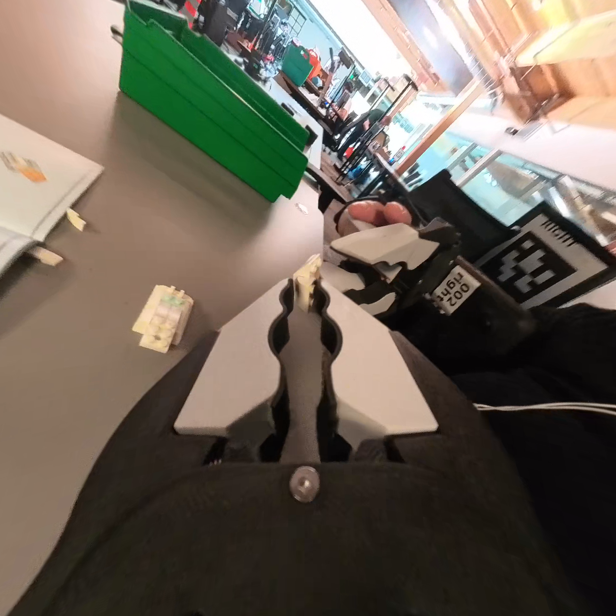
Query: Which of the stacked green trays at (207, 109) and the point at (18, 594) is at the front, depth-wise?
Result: The closer one is the point at (18, 594).
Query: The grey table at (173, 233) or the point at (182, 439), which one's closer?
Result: The point at (182, 439), it seems.
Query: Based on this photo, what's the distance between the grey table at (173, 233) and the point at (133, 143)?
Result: About 15.3 cm apart.
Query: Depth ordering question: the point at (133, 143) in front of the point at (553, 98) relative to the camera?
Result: Yes.
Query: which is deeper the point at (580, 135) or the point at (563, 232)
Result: Probably the point at (580, 135).
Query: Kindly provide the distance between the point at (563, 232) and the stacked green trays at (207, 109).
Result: roughly 84.8 cm
